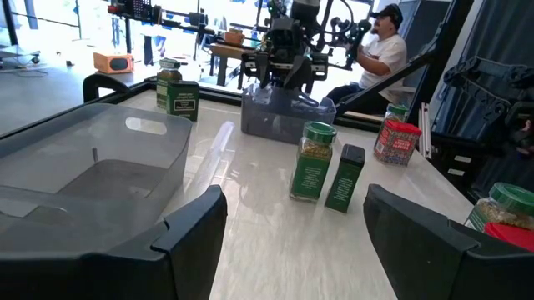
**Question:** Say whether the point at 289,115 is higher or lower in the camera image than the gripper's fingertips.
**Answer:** higher

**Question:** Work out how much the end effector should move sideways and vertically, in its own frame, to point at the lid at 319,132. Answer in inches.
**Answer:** 2.3 to the right, then 1.7 down

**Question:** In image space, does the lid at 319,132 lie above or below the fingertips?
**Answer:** above

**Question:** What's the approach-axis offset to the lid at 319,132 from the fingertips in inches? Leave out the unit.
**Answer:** 10.5

